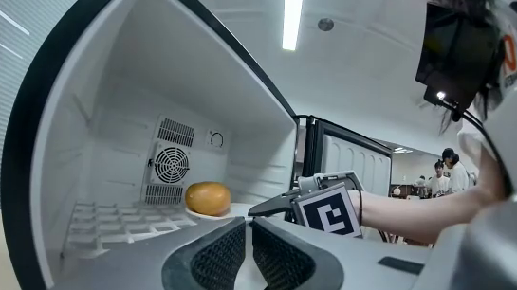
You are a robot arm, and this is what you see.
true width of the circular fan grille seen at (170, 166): 3 in
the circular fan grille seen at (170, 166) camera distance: 11 in
